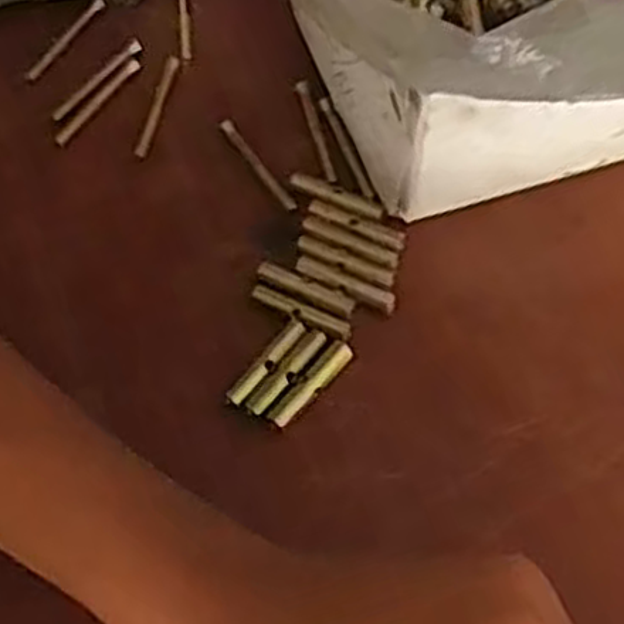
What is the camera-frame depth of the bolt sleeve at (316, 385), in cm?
33.7
